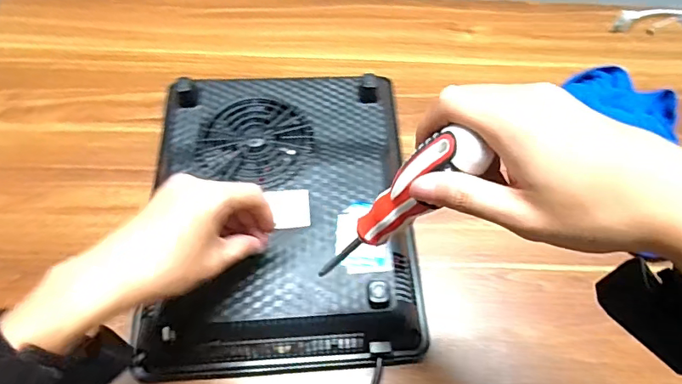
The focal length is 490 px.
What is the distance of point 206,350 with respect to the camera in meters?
0.456

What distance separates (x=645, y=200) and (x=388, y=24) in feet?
1.781

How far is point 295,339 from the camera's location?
1.462 feet

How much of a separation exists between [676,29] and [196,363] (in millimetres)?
790

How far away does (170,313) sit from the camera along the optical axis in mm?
453

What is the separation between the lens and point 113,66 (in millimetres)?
644

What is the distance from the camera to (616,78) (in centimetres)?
59.8

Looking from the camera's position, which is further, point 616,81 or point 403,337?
point 616,81

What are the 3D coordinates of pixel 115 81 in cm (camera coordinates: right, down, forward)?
(-28.7, -14.1, 63.6)

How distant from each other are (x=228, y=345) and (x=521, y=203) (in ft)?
1.067

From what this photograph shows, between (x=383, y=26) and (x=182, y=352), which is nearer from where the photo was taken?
(x=182, y=352)

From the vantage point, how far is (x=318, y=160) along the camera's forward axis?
50.8cm

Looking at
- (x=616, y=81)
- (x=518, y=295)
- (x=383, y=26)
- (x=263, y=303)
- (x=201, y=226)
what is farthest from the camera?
(x=383, y=26)

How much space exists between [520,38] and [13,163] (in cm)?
65.6

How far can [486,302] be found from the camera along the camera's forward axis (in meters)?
0.489

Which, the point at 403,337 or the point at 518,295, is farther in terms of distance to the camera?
the point at 518,295

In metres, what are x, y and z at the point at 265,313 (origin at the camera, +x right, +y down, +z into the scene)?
(-0.066, 0.107, 0.429)

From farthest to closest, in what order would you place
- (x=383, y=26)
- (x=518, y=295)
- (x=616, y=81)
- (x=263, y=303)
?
1. (x=383, y=26)
2. (x=616, y=81)
3. (x=518, y=295)
4. (x=263, y=303)

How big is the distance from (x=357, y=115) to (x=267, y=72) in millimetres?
179

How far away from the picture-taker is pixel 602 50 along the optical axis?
68.3 centimetres

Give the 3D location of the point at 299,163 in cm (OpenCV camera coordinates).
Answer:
(-4.3, -2.9, 50.8)

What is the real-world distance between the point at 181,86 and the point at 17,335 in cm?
32.8

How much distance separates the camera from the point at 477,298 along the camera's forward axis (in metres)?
0.492
